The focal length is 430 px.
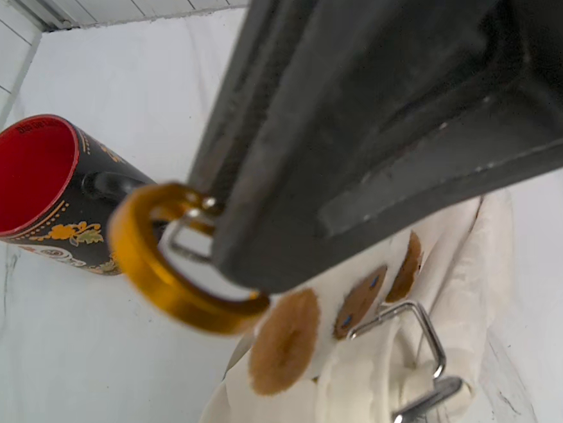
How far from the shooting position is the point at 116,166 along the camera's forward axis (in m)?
0.418

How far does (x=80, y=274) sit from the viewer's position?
48.6 cm

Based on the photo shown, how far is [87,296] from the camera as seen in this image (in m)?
0.473

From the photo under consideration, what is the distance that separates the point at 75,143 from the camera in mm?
392

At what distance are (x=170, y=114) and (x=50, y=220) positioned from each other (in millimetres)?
187

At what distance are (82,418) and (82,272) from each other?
0.128 metres

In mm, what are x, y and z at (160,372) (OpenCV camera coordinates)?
(-97, 131, 413)

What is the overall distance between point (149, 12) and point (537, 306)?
1.996 feet

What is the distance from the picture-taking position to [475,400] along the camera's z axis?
11.77 inches

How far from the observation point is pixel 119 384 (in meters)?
0.426

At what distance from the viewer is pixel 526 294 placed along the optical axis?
30.9cm

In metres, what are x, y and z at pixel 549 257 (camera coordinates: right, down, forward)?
(0.217, 0.036, 0.311)

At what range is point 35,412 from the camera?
447 mm

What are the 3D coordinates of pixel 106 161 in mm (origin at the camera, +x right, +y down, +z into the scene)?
(-137, -39, 412)

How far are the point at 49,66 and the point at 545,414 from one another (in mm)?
664

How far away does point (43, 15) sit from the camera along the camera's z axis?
27.13 inches
